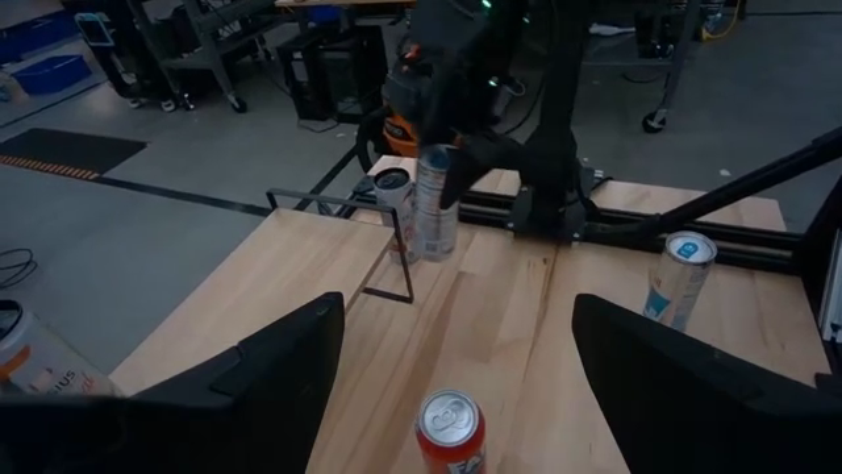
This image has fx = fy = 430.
Input: Report the depth value at the red can.
A) 0.381 m
B) 0.267 m
Output: A
Input: tell me up or down in the wrist image to point at the red can
A) down
B) up
Output: A
